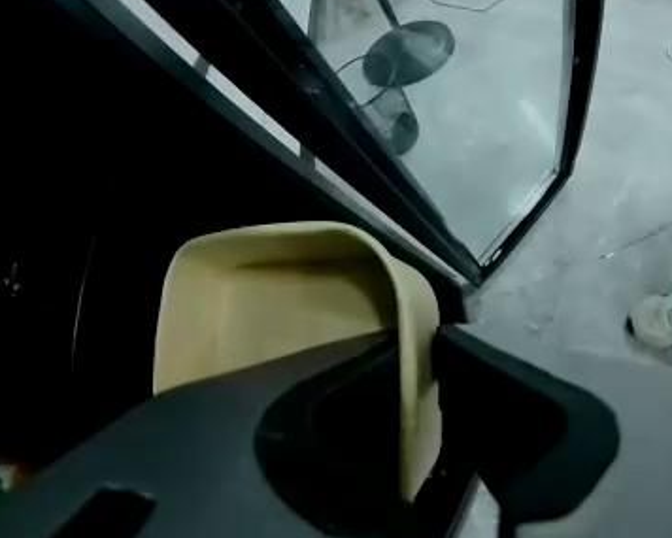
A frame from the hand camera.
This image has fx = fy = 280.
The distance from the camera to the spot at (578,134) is 37.7 centimetres.
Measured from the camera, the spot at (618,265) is 48.0 centimetres away.
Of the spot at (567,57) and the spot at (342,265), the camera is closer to the spot at (342,265).
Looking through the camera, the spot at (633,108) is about 45.0 centimetres away.
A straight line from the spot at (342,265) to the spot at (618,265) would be 74.1 centimetres long.
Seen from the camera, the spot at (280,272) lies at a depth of 15.1 centimetres.
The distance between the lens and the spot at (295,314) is 15.0 centimetres.
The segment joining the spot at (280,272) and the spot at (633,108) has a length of 103.9 centimetres.
